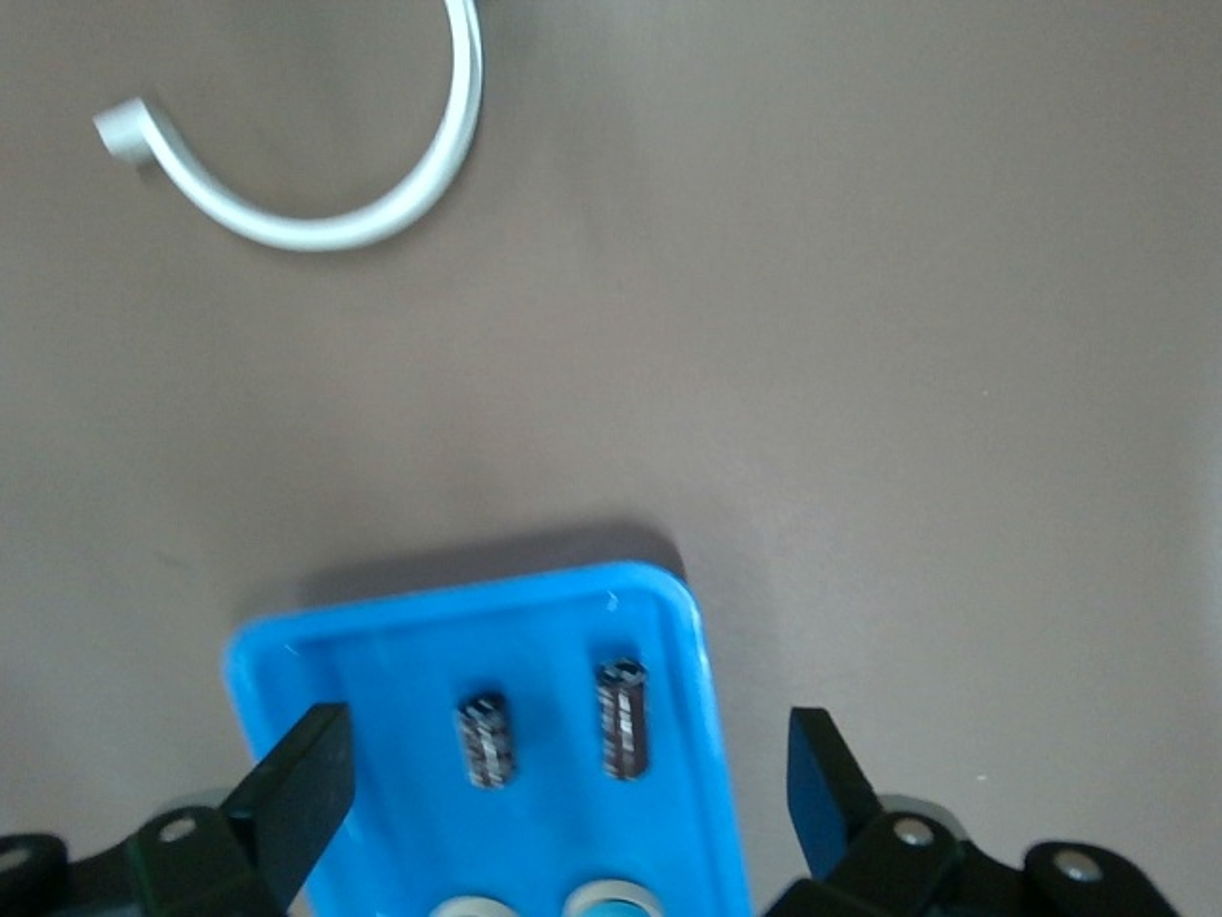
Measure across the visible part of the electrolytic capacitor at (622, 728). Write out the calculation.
True size ~ 6.8 cm
Opposite edges: (620, 658), (624, 778)
Apparent size = sqrt((624 - 620)**2 + (778 - 658)**2) = 120 px
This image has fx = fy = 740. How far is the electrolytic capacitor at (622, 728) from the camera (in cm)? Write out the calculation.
Distance from the camera = focal length * true size / apparent size = 740 * 6.8 / 120 = 41.9 cm
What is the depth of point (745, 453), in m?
0.393
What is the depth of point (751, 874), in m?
0.469
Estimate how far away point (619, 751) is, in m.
0.412
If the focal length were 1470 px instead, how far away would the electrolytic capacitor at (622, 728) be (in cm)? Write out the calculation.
Distance from the camera = focal length * true size / apparent size = 1470 * 6.8 / 120 = 83.3 cm
